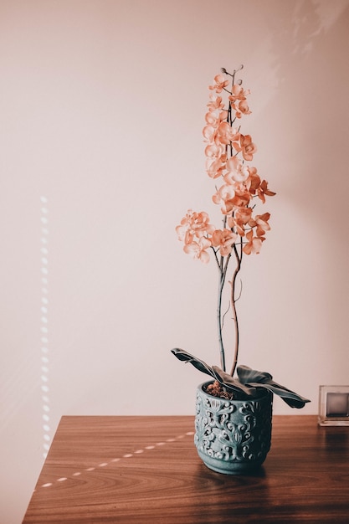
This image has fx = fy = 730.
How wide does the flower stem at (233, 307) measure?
0.006 m
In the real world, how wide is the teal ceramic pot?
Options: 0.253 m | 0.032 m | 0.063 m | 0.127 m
0.127 m
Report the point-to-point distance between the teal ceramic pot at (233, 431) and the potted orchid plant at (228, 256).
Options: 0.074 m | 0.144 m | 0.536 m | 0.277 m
0.277 m
